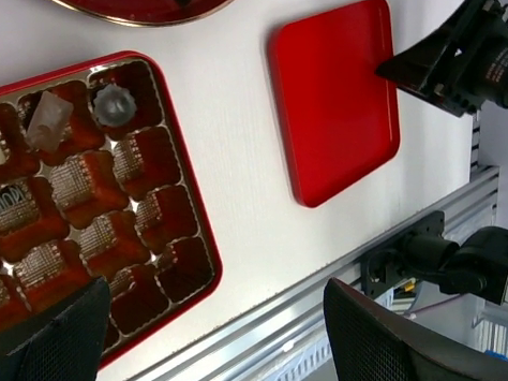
The off-center distance of the red tray at (337, 110) from the gripper centerline is 12.8 centimetres right.
